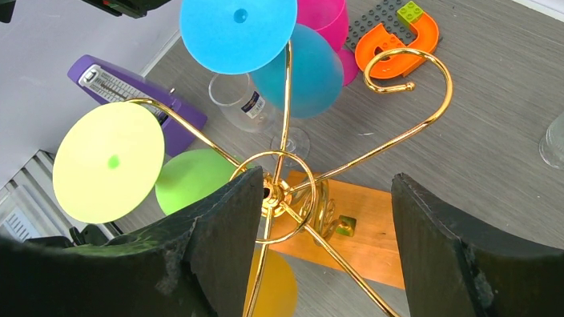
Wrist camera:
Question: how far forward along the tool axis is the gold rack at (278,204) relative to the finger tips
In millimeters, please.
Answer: 20 mm more.

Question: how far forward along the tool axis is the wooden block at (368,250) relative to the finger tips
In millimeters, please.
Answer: 103 mm more.

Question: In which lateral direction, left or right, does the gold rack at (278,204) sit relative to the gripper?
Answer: That's left.

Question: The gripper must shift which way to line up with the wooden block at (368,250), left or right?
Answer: I'd say right.

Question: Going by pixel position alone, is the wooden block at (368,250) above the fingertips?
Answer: No.

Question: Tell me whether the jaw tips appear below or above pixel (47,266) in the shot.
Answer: In the shot, the jaw tips are above pixel (47,266).

